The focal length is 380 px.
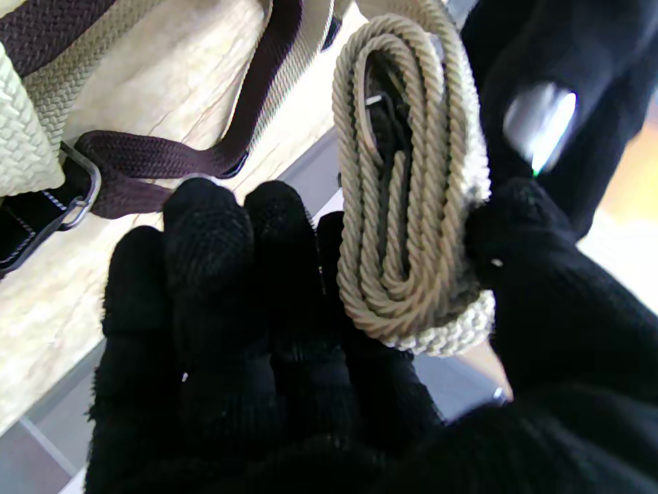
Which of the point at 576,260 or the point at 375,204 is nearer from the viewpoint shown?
the point at 576,260

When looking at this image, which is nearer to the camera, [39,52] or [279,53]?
[39,52]

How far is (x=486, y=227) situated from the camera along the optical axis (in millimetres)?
81

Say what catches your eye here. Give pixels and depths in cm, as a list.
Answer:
- coiled beige woven belt [412,205]: 9.3 cm

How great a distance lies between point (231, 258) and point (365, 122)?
48mm

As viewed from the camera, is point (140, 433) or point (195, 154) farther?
point (195, 154)

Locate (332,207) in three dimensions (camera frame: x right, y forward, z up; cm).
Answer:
(0.5, 53.2, 5.6)

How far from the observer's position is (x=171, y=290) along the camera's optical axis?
0.08 m

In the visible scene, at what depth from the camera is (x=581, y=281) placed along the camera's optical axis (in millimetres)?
66

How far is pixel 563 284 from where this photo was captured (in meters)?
0.07

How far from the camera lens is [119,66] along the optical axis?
216 mm

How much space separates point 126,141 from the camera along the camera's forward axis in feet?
0.81

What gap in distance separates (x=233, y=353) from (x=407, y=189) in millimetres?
58

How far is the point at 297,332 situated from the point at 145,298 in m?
0.04

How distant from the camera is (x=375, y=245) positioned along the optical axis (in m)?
0.10

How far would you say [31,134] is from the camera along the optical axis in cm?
12.5

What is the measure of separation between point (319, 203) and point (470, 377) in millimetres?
291

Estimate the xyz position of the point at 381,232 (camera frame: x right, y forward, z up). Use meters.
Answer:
(0.014, 0.100, 0.004)
